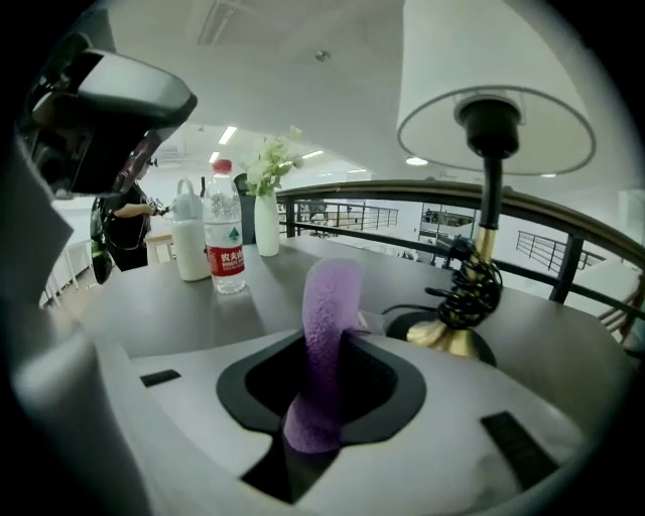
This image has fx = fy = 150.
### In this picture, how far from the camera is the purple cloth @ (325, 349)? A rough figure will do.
Estimated at 9 cm.

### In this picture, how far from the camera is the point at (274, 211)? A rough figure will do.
Estimated at 41 cm.

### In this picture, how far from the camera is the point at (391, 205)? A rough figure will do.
Estimated at 657 cm.

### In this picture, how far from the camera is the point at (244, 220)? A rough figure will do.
Estimated at 86 cm.

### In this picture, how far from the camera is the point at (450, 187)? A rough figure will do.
Estimated at 38 cm.

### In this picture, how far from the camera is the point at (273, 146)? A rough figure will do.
Estimated at 32 cm.

